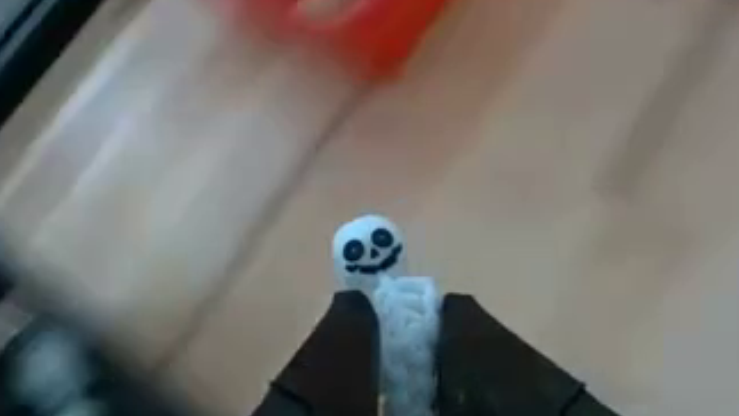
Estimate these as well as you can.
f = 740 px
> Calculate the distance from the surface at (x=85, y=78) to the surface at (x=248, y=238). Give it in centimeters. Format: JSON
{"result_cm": 11.6}
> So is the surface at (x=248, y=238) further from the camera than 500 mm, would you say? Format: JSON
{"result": false}
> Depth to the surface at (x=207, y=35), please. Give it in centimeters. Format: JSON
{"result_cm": 30.7}
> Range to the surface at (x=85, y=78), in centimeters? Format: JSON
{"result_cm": 31.5}
